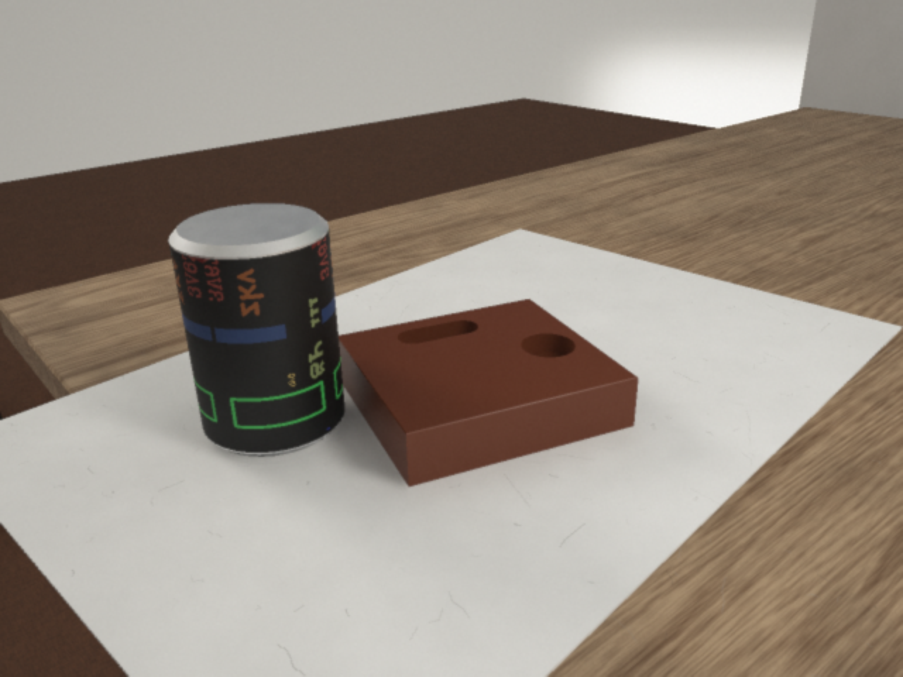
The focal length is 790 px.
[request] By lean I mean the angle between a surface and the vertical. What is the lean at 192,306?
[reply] 1°
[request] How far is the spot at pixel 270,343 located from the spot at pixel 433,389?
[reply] 8.3cm
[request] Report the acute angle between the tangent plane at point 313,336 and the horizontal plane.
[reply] 90°
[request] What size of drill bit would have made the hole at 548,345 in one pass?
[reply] 3.0cm
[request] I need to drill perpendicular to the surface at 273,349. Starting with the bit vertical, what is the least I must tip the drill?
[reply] 90°
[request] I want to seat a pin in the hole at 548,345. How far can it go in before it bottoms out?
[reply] 1.2cm
